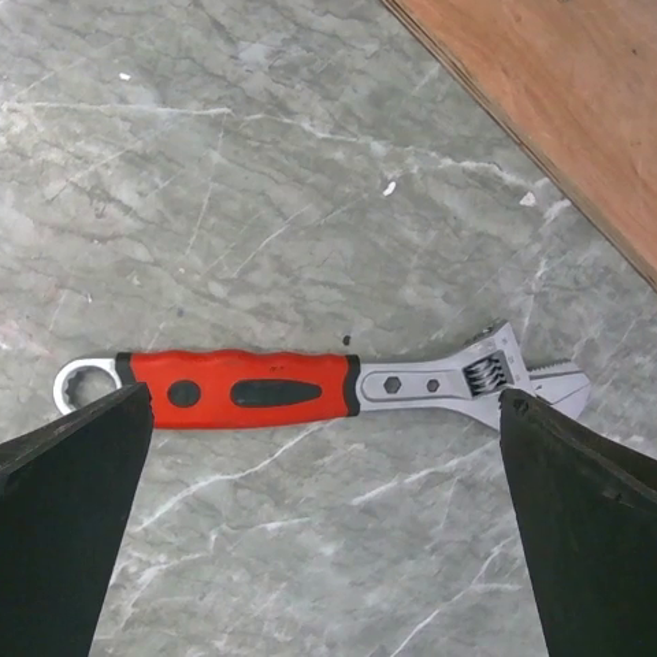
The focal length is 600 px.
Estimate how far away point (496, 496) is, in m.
0.315
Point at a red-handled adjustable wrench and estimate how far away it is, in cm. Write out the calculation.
Location: (229, 389)
Endpoints: (62, 410), (577, 369)
Size in the image = √((577 − 62)² + (410 − 369)²) = 517 px
True size ≈ 24.9 cm
Distance = focal length × true size ÷ size in the image = 600 × 24.9 ÷ 517 = 28.9 cm
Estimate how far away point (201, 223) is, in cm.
27.1
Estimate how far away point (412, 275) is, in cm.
29.5
